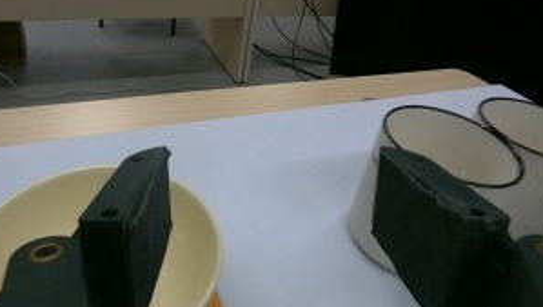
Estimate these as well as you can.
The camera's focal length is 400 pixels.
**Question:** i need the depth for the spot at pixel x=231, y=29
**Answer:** 189.1 centimeters.

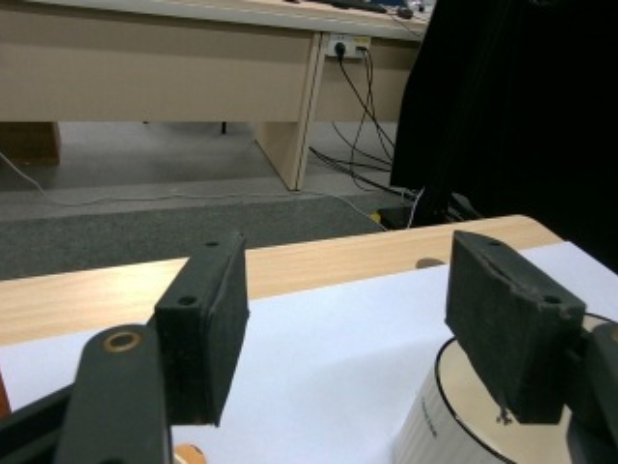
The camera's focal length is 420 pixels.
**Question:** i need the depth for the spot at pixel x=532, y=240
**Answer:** 59.3 centimeters.

